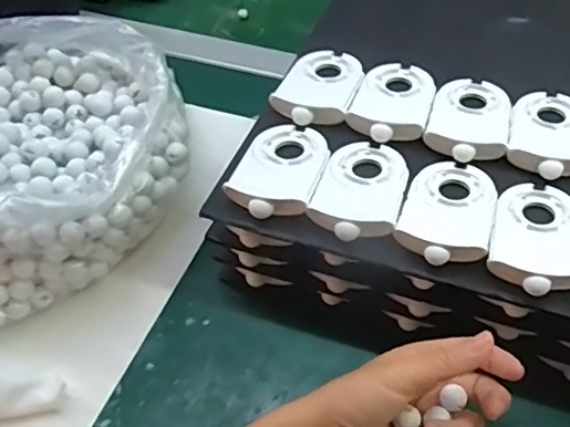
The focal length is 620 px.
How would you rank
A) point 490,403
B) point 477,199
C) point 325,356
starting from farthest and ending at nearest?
point 325,356 → point 477,199 → point 490,403

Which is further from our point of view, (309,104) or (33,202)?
(309,104)

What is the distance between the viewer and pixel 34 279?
1.514 feet

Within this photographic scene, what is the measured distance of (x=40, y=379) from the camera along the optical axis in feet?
1.442

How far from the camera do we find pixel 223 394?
1.422ft

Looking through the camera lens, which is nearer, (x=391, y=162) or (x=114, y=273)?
(x=391, y=162)

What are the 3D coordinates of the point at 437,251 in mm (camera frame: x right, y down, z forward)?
(94, 24, 369)

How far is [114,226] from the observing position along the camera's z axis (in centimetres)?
46.0

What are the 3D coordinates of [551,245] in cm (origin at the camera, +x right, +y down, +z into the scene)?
(16.8, 2.0, 37.1)

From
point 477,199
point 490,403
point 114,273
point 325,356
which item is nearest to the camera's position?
point 490,403

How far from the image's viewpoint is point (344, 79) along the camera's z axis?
0.489 m

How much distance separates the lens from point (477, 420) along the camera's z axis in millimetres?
357

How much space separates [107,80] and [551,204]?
0.370m

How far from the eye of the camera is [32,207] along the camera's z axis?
16.66 inches

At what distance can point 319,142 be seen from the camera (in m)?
0.452

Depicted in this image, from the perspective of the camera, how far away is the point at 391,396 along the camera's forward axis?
33.5 cm

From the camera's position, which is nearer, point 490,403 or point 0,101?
point 490,403

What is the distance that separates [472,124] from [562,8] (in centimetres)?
17.0

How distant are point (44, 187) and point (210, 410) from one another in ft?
0.635

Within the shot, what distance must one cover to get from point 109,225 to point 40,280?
64mm

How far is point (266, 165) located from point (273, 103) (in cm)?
6.2

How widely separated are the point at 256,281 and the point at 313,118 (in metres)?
0.130

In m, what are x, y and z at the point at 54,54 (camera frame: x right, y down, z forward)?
(-0.191, -0.133, 0.561)
